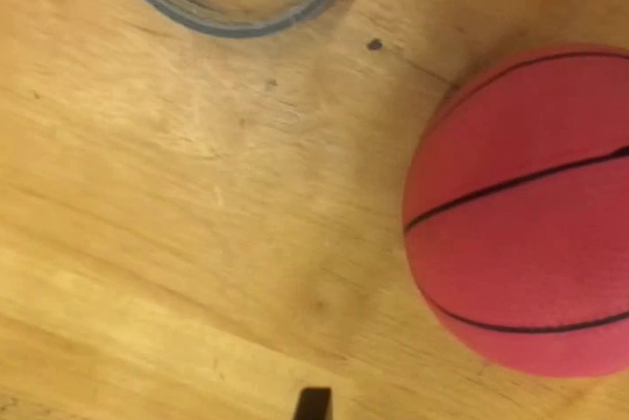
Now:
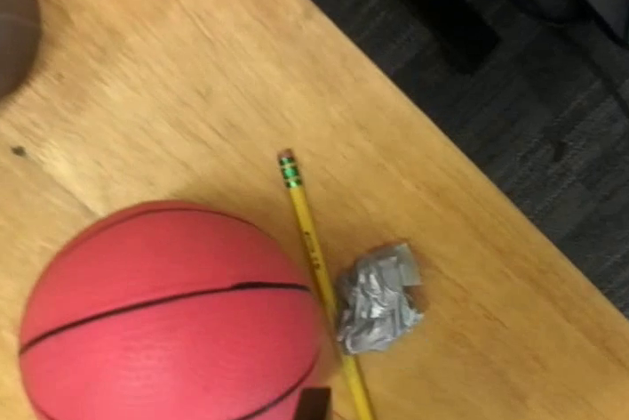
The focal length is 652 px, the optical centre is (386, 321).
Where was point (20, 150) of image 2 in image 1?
[376, 43]
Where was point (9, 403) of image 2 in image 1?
[412, 321]
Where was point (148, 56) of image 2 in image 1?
out of view
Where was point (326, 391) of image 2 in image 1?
on the gripper
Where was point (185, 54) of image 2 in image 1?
out of view
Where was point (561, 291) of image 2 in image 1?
out of view
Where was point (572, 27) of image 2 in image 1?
out of view
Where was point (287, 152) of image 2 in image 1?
out of view
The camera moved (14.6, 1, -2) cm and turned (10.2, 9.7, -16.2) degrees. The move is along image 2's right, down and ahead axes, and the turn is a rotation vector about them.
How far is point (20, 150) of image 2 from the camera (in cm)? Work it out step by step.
In image 1: (376, 43)
Lens distortion: small
With the camera's turn undone = (376, 43) rotated by (-10.2, -9.7, 16.2) degrees = (328, 162)
Parallax in x = 328 − 20 = 308 px
Pixels from centre = 328 − 386 = -58 px
Depth = (focal length × move right − pixels from centre × move ahead) ÷ parallax = (652 × 14.6 − (-58) × (-2)) ÷ 308 = (9519.2 − 116) ÷ 308 = 9403.2 ÷ 308 = 30.5 cm
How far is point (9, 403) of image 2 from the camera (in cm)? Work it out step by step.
In image 1: (412, 321)
Lens distortion: small
With the camera's turn undone = (412, 321) rotated by (-10.2, -9.7, 16.2) degrees = (284, 429)
Parallax in x = 284 − 9 = 275 px
Pixels from centre = 284 − 386 = -102 px
Depth = (focal length × move right − pixels from centre × move ahead) ÷ parallax = (652 × 14.6 − (-102) × (-2)) ÷ 275 = (9519.2 − 204) ÷ 275 = 9315.2 ÷ 275 = 33.9 cm
